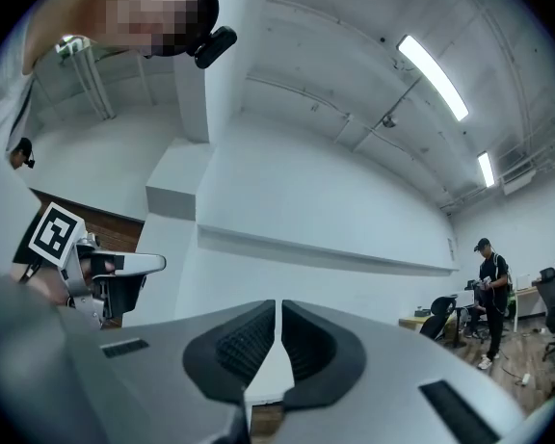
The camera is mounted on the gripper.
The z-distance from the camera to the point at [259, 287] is 111.5cm.
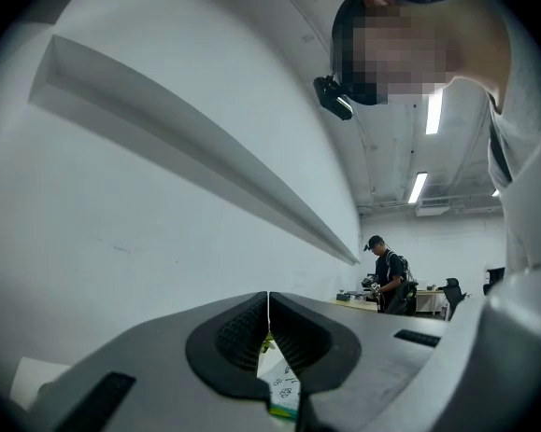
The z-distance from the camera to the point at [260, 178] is 67.5cm.
